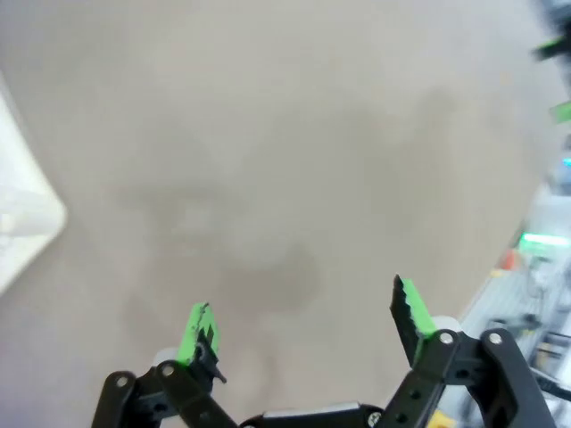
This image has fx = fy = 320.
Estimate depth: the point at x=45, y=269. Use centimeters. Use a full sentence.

The point at x=45, y=269 is at a depth of 20.0 centimetres.

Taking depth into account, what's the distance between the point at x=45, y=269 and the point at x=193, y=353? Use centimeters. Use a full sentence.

Measured in 3D, the distance from the point at x=45, y=269 to the point at x=193, y=353 is 18.2 centimetres.

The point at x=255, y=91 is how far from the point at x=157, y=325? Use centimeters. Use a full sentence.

A straight line from the point at x=157, y=325 to the point at x=255, y=91 would be 20.6 centimetres long.

